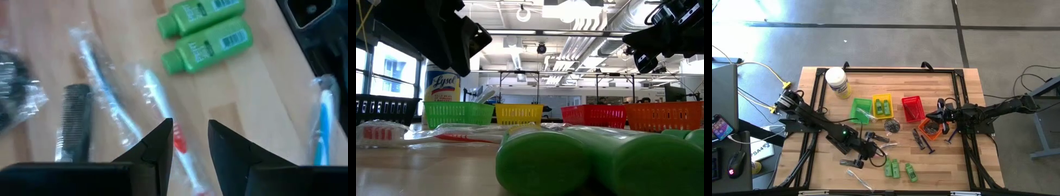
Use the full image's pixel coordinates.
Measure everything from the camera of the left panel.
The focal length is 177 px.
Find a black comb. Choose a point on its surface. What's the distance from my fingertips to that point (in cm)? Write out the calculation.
Where the fingertips would meet: at (191, 130), depth ≈ 11.0 cm
Black comb: at (76, 122), depth ≈ 18.9 cm
Forward = object depth - fingertip depth = 18.9 - 11.0 = 7.9 cm
Right of the fingertips ≈ -11.7 cm
Down from the fingertips ≈ 0.6 cm
Total distance = √(forward² + right² + down²) = √(7.9² + (-11.7)² + 0.6²) = 14.1 cm
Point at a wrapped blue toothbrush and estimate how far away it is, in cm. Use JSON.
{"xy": [101, 82], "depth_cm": 20.1}
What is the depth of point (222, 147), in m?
0.081
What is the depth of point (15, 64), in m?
0.195
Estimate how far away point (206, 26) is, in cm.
20.9
